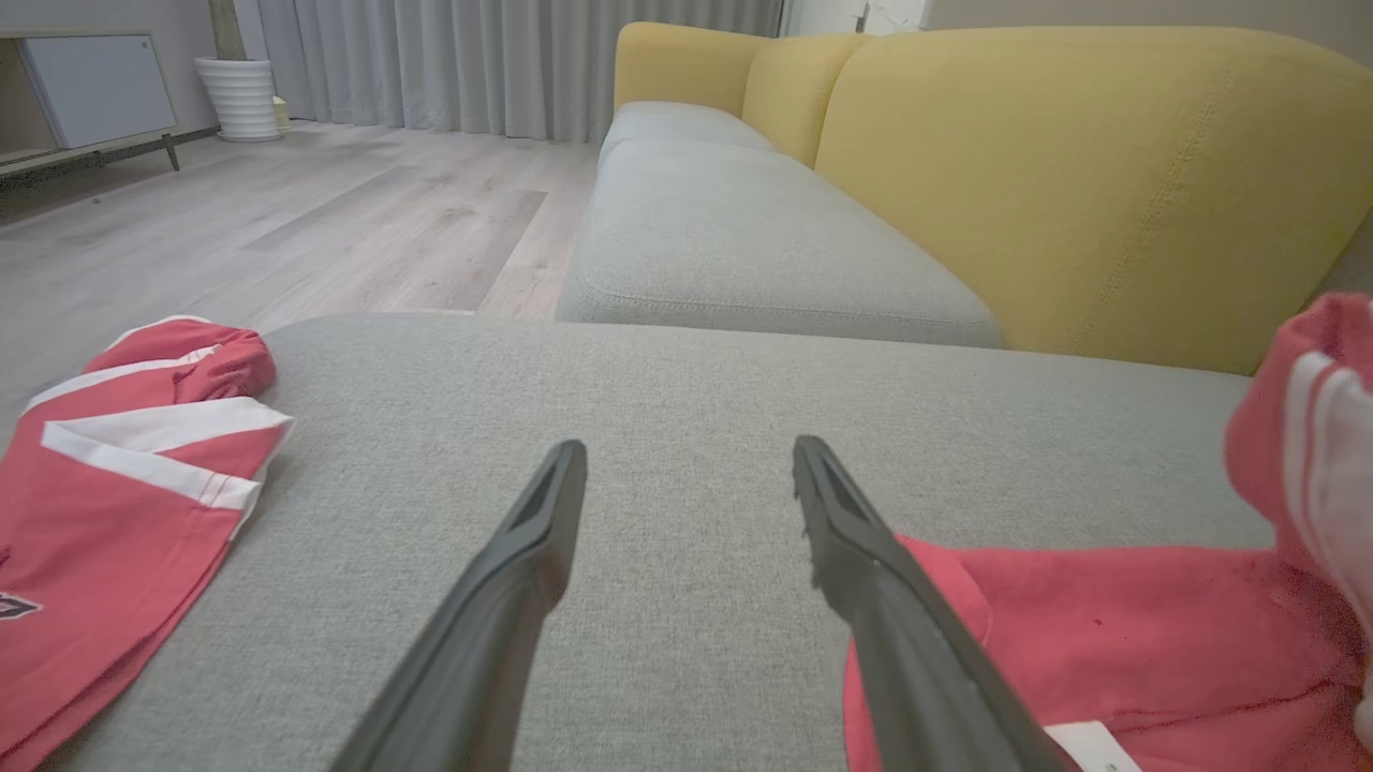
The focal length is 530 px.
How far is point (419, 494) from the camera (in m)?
0.25
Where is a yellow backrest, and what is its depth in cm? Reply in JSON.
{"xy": [1074, 161], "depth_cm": 61.8}
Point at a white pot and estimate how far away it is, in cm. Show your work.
Pixel: (242, 97)
Opposite edges: (211, 103), (274, 93)
Span in the image = sqrt((274 - 211)^2 + (103 - 93)^2) = 64 px
Physical span ≈ 29.4 cm
Distance = focal length * physical span / span in the image = 530 * 29.4 / 64 = 243.5 cm
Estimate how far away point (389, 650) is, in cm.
19.0
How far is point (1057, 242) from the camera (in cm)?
63.6
